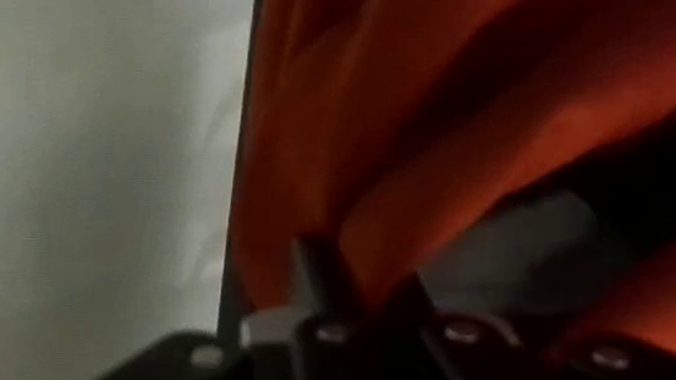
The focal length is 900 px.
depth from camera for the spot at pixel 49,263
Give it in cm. 131.7 centimeters
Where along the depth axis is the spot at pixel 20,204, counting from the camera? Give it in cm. 122.2 centimeters
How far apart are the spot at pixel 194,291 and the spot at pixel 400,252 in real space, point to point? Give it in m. 1.607 meters
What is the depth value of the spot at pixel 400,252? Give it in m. 0.154 meters
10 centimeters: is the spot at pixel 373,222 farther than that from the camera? Yes
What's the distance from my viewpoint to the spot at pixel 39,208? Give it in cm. 125.6 centimeters
